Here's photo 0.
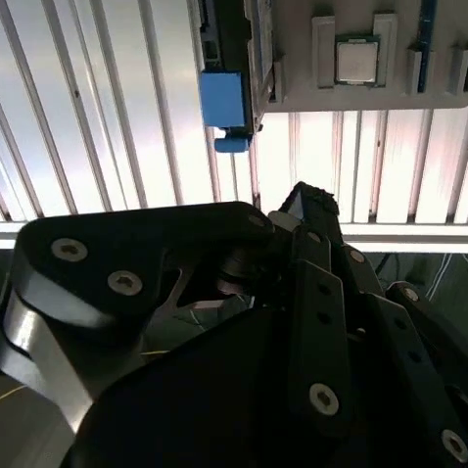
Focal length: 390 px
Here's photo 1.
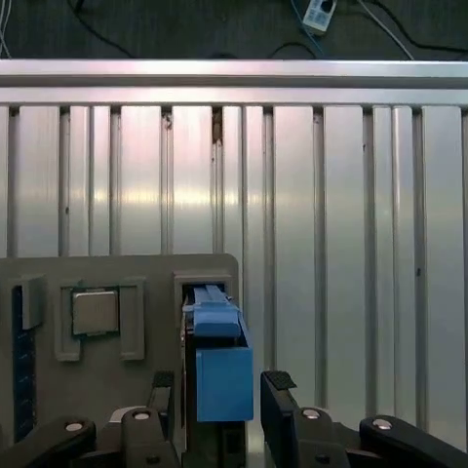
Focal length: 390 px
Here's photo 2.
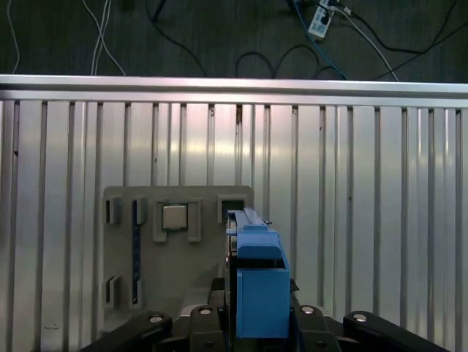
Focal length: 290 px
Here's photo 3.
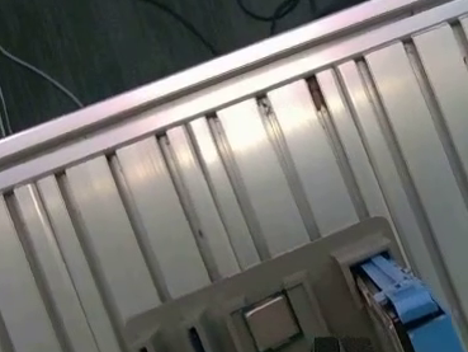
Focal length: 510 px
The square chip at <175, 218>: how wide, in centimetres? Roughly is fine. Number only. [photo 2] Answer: 3
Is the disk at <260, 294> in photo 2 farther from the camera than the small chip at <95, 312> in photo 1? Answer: no
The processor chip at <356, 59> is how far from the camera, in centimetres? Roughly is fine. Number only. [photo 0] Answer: 31
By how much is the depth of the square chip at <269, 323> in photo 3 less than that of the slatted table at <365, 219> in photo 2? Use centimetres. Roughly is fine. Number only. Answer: 6
